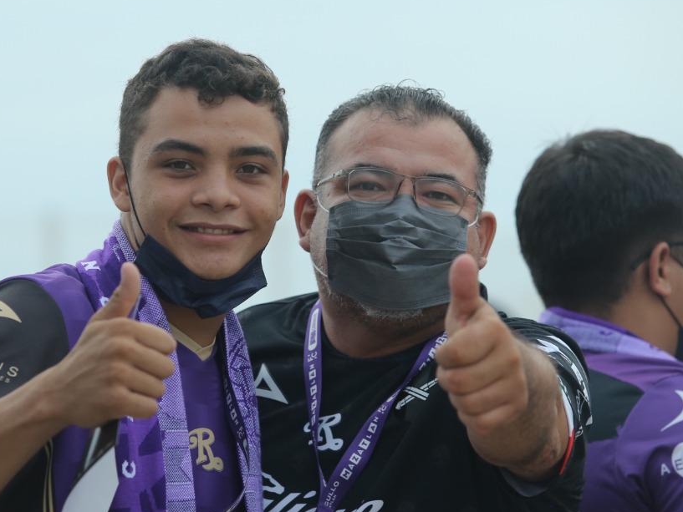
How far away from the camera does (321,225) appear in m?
3.18

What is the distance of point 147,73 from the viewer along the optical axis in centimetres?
284

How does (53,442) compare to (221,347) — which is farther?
(221,347)

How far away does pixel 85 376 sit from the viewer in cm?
202

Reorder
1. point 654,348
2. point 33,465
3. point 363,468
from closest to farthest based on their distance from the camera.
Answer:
point 33,465 < point 363,468 < point 654,348

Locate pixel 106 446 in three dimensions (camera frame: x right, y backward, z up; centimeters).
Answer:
(-47, -218, -38)

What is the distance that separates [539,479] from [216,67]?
4.17 ft

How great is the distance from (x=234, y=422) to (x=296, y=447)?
0.30 metres

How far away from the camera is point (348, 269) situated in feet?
10.1

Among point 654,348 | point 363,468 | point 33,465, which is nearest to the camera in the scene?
point 33,465

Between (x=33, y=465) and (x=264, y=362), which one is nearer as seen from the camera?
(x=33, y=465)

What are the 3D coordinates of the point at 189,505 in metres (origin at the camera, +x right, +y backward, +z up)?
(-0.34, -2.48, -0.56)

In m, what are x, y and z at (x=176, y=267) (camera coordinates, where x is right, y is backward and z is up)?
(-0.40, -2.68, -0.03)

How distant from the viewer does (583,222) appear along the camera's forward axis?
3632 mm

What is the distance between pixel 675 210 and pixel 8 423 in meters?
2.39

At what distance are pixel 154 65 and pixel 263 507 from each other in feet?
3.91

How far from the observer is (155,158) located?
2.71 m

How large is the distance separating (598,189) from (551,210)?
0.56 ft

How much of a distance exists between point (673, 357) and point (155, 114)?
179cm

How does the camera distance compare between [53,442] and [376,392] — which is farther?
[376,392]

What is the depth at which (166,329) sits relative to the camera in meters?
2.69

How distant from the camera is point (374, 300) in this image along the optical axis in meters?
3.01

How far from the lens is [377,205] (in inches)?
121
